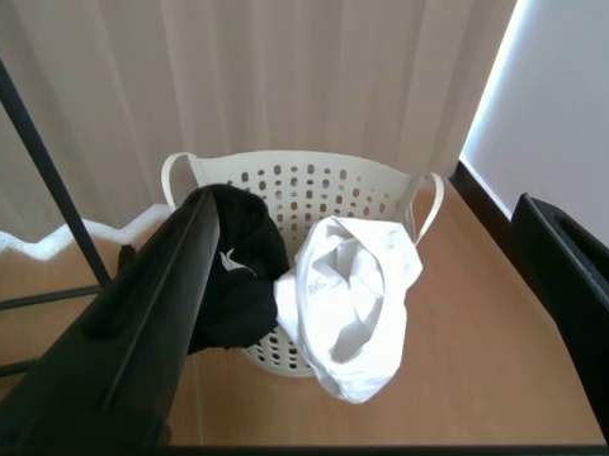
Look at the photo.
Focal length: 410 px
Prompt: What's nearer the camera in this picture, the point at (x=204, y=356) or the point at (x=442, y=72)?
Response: the point at (x=204, y=356)

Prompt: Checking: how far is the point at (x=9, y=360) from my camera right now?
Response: 0.882 metres

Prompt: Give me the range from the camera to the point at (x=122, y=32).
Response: 0.829 metres

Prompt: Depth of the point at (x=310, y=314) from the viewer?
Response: 0.549 metres

